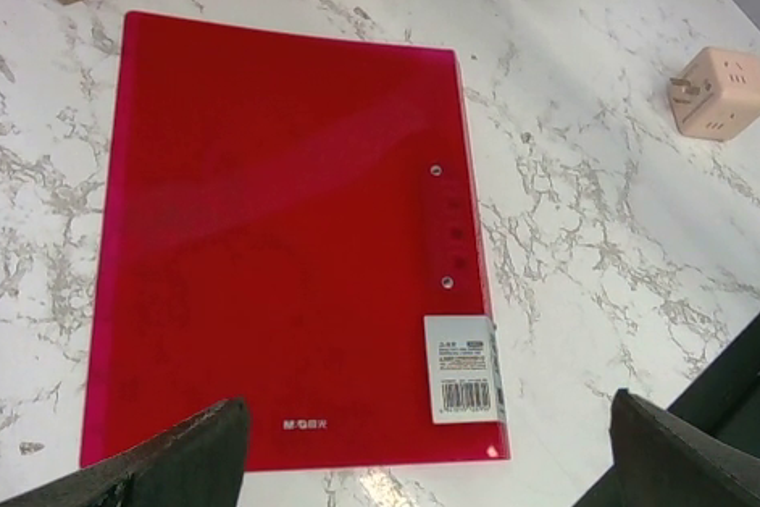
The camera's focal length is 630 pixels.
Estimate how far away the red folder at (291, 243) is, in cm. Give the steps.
True size ≈ 23.8 cm
Opposite edges: (101, 238), (480, 249)
Apparent size = sqrt((480 - 101)^2 + (249 - 238)^2) = 379 px
Depth = focal length * true size / apparent size = 630 * 23.8 / 379 = 39.6 cm
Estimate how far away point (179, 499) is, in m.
0.110
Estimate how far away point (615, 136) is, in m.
0.536
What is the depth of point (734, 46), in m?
0.637
